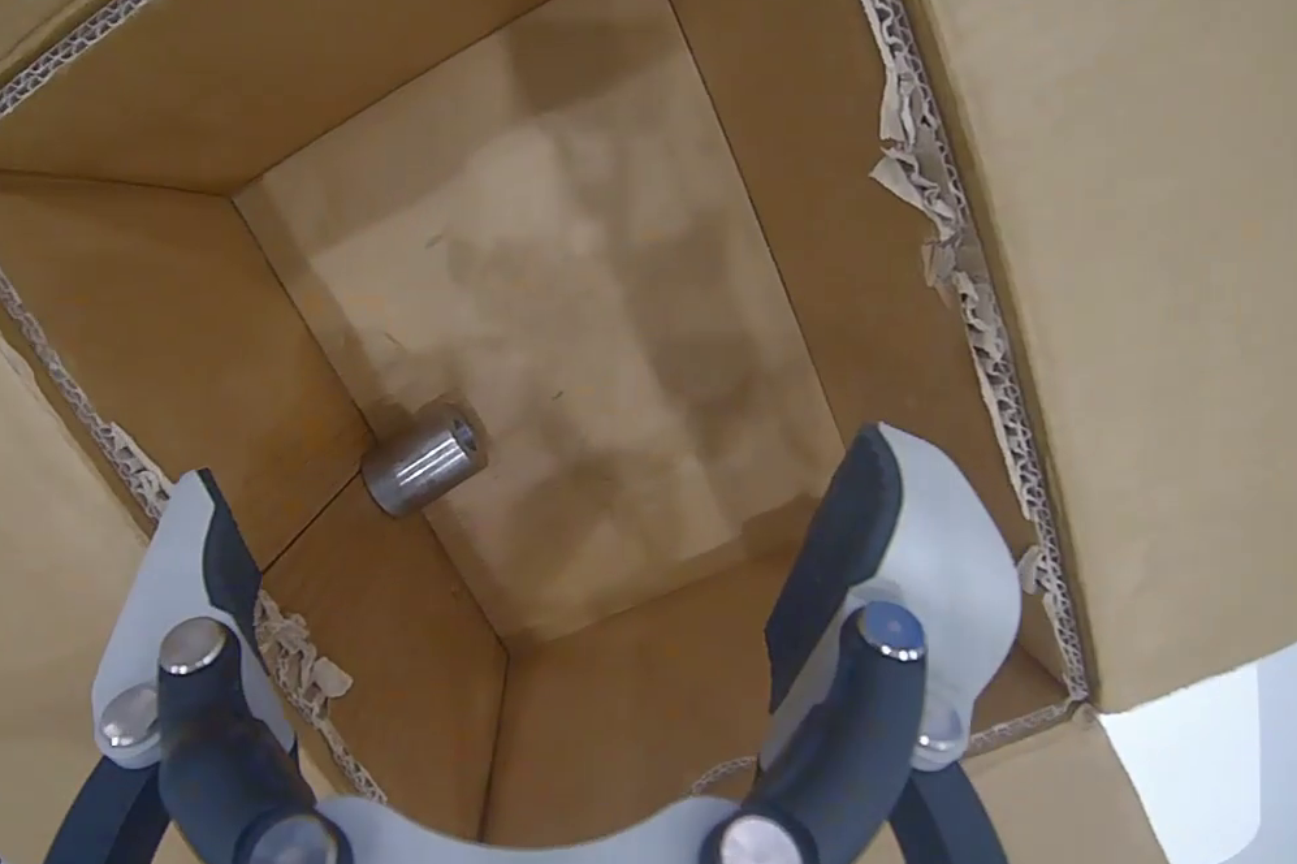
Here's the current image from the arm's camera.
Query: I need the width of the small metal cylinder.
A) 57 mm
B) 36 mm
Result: B)
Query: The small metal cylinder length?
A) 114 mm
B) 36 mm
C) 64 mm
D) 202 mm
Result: C)
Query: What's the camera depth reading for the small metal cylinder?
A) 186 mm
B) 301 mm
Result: B)
